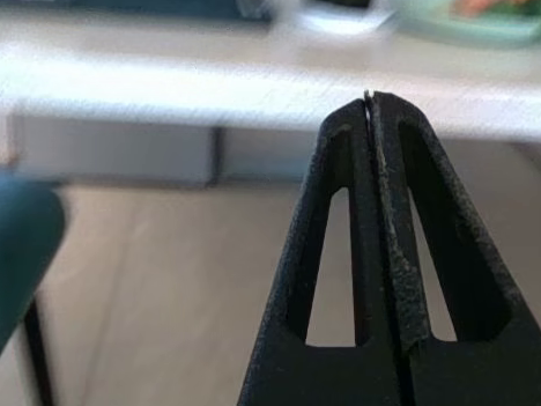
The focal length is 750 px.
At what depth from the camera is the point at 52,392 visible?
1.08 meters

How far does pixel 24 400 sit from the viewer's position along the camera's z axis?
1.53 metres

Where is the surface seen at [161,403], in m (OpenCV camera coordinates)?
(-0.216, 0.401, 1.551)

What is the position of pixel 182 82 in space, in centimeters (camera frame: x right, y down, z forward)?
(-6.9, -9.6, 59.1)

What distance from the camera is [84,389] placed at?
1575 millimetres

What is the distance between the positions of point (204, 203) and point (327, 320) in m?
0.75

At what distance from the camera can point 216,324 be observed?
1.80 meters

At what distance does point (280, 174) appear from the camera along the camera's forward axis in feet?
8.64

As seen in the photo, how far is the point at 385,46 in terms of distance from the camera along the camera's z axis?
2.363 feet

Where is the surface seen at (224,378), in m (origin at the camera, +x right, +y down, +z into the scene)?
(-0.092, 0.372, 1.626)

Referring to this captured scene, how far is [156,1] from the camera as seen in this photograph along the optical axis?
2.487 ft

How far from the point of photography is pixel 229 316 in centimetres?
183.9

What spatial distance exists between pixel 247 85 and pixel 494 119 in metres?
0.21

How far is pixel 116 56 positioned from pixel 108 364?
116.7 cm

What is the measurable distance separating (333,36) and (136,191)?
1.79 meters

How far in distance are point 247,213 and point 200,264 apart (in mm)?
352

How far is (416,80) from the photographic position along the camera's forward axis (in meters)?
0.60
